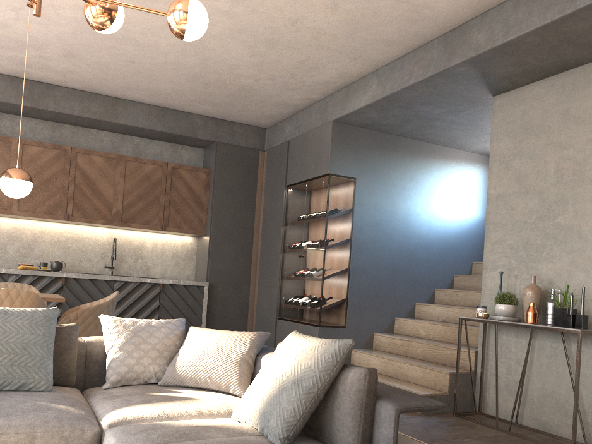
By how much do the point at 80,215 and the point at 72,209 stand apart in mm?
104

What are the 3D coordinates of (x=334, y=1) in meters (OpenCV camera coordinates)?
(0.28, -1.59, 4.21)

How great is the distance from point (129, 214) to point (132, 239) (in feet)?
1.51

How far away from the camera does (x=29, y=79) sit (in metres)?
6.29

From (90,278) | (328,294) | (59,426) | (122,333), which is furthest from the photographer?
(90,278)

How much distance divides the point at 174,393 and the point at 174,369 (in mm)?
213

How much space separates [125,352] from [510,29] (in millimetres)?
3292

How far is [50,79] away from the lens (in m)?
6.26

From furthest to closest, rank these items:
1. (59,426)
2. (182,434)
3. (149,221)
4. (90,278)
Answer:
1. (149,221)
2. (90,278)
3. (59,426)
4. (182,434)

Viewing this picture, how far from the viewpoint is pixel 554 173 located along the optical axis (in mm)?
4367

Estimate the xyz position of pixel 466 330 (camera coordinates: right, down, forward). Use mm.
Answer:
(1417, 898, 4598)

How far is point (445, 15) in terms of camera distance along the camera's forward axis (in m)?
4.31

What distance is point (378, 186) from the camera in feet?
20.6

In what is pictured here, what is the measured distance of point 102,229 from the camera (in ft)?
22.9

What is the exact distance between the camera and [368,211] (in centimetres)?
619

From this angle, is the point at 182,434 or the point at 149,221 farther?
the point at 149,221

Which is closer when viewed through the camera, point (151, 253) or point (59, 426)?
point (59, 426)

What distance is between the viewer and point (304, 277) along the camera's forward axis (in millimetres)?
6214

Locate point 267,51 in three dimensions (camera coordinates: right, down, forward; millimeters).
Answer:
(-253, -1517, 5150)

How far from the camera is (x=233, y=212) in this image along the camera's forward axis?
7263 millimetres

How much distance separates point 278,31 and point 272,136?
270cm

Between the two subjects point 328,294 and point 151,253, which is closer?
point 328,294

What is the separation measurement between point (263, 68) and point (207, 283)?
276cm
